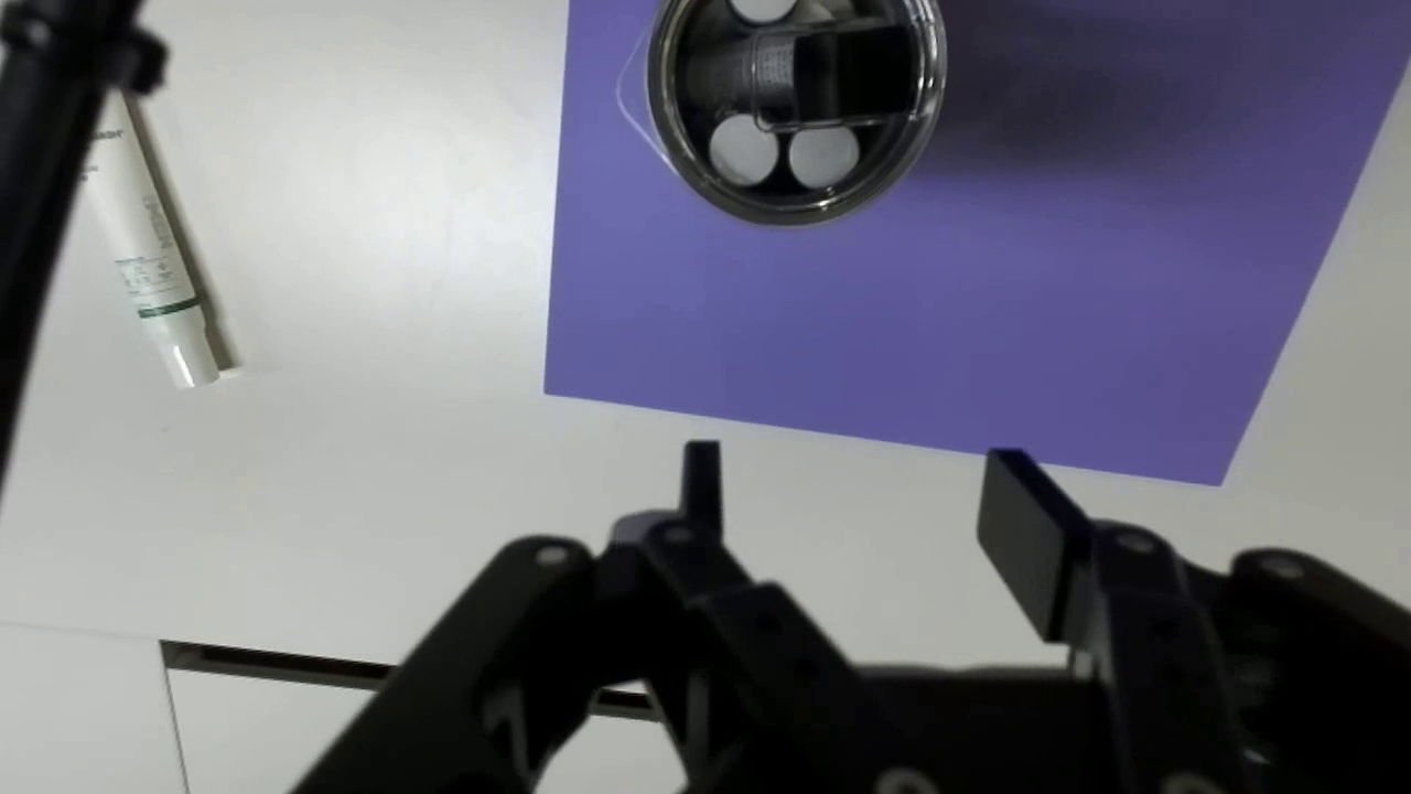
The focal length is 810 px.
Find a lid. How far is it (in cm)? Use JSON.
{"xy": [794, 210], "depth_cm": 25.4}
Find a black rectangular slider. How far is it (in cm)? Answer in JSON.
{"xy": [854, 73], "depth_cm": 23.6}
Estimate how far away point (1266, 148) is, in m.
0.335
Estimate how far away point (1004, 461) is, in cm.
15.8
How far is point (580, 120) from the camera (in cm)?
33.2
